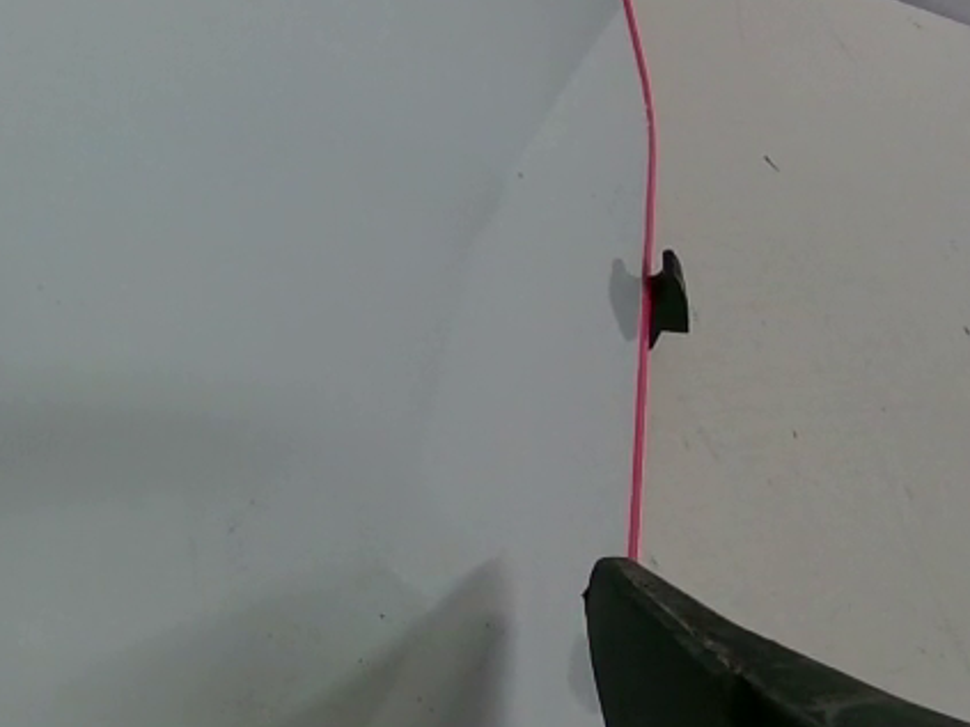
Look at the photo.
- measured fingertip distance to the whiteboard near [113, 374]: 11.6cm
